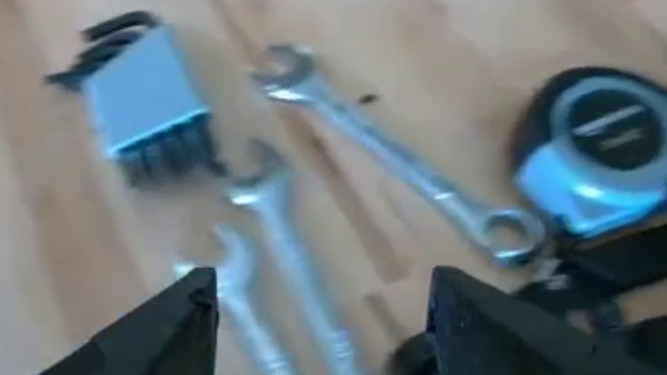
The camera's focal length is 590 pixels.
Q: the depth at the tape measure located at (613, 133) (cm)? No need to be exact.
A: 22
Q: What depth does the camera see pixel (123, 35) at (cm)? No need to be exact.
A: 26
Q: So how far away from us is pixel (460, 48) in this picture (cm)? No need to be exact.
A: 28
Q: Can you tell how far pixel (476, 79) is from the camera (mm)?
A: 272
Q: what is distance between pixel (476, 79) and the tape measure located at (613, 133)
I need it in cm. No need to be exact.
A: 7
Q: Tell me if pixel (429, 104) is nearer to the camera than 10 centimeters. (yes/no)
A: No
